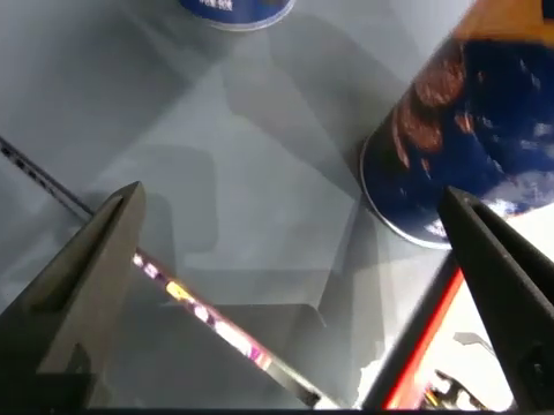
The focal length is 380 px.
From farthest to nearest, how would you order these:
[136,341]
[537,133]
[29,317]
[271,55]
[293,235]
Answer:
[271,55] → [293,235] → [136,341] → [537,133] → [29,317]

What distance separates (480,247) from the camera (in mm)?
106

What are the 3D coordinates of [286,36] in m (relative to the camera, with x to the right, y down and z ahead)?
(0.005, -0.090, 0.203)

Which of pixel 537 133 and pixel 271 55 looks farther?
pixel 271 55

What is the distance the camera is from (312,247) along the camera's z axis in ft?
0.538

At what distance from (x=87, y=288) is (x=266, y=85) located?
138mm

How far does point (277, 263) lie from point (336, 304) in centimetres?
2.9

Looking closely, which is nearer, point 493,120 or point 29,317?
point 29,317

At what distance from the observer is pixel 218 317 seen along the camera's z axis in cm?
14.9

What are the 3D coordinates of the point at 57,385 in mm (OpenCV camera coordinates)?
(-37, 30, 62)

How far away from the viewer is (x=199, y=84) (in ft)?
0.605

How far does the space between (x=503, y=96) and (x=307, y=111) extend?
101 mm

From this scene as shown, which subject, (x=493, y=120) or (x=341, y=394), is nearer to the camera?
(x=493, y=120)

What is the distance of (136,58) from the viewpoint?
0.185 meters

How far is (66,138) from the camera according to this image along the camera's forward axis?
0.543 ft

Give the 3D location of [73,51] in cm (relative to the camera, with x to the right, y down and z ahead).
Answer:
(-9.8, -7.5, 18.1)

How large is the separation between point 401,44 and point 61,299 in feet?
0.674

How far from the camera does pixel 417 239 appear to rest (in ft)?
0.547

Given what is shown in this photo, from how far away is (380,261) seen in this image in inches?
6.50

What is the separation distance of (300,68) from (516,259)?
5.43 inches

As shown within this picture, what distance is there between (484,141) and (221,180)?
0.337 feet

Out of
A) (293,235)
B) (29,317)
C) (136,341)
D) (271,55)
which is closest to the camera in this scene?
(29,317)

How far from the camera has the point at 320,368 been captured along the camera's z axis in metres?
0.147
